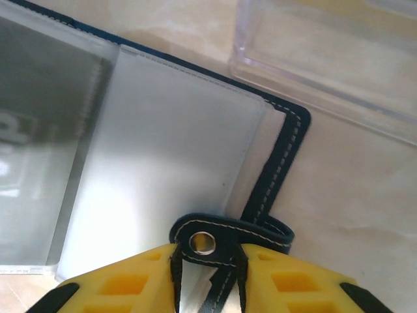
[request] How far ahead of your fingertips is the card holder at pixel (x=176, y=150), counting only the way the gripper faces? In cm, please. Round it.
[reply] 2 cm.
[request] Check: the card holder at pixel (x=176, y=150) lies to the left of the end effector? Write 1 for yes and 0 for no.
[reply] 1
